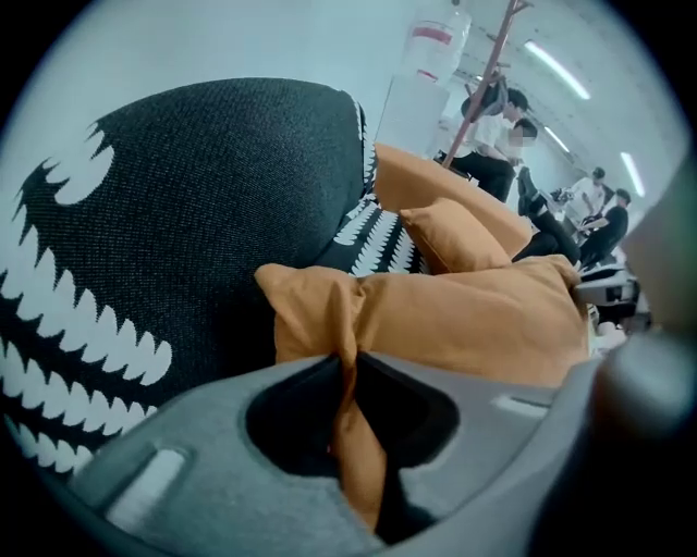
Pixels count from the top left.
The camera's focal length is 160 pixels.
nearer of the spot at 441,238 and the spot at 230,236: The spot at 230,236.
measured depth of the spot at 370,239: 14.2 inches.
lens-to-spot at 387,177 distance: 16.3 inches.
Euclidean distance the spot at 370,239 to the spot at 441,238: 6.0 inches.
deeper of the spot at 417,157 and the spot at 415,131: The spot at 415,131.
